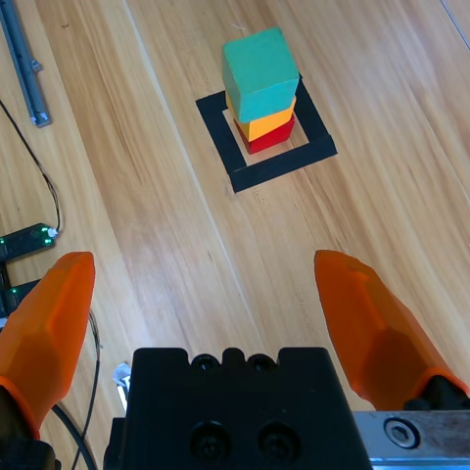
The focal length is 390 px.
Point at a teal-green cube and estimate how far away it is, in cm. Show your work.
Location: (260, 70)
Edges: (247, 36), (273, 113)
Apparent size = sqrt((273 - 247)**2 + (113 - 36)**2) = 81 px
Actual size ~ 5.4 cm
Depth = focal length * actual size / apparent size = 390 * 5.4 / 81 = 26.0 cm
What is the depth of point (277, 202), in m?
0.354
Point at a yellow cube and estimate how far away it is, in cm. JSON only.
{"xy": [254, 129], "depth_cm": 30.2}
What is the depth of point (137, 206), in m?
0.366
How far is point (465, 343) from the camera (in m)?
0.319
